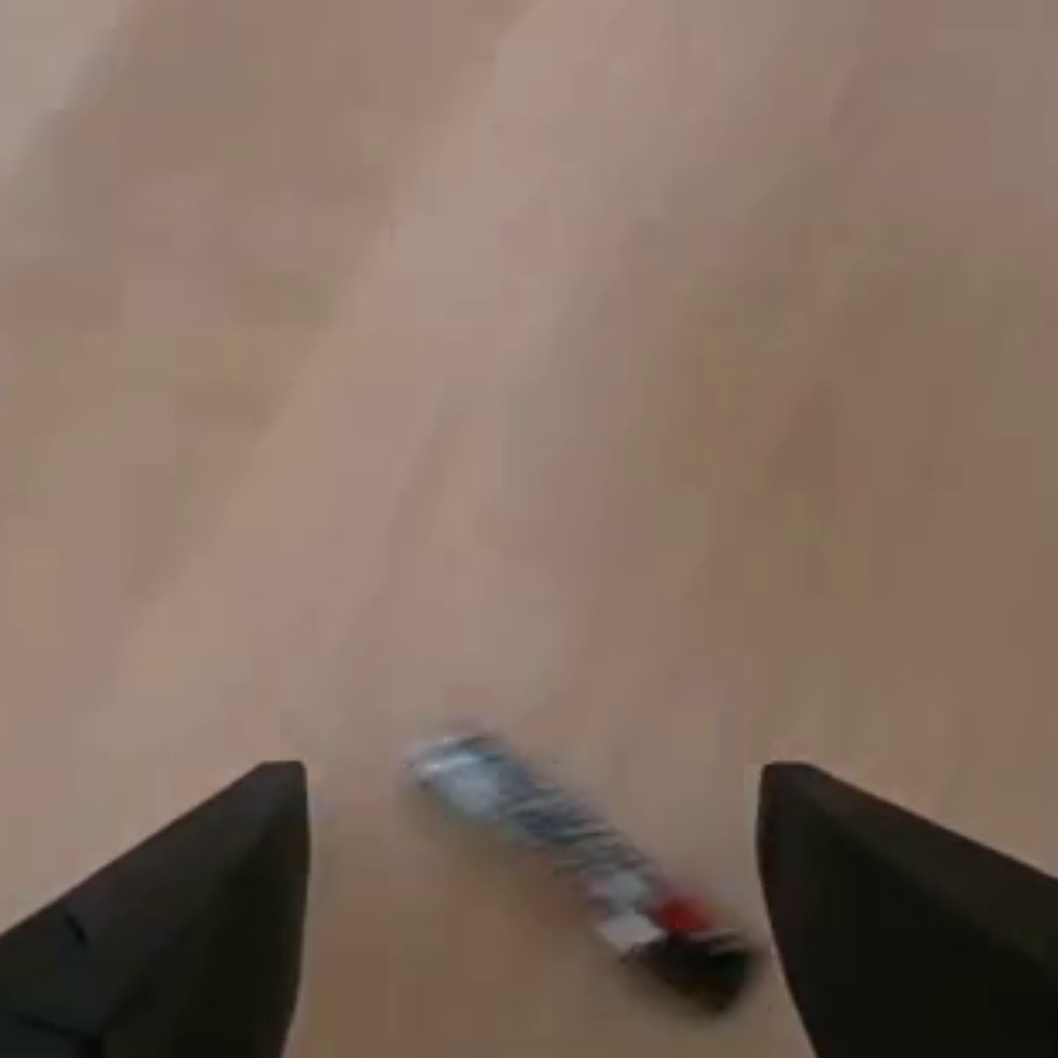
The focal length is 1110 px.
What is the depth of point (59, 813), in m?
0.12
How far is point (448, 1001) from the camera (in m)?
0.12
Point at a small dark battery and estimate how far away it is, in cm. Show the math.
Position in the image: (667, 936)
Endpoints: (438, 739), (736, 995)
Span in the image = √((736 - 438)² + (995 - 739)²) = 393 px
Physical span ≈ 4.3 cm
Depth = focal length · physical span / span in the image = 1110 · 4.3 / 393 = 12.1 cm
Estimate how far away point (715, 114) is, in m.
0.15
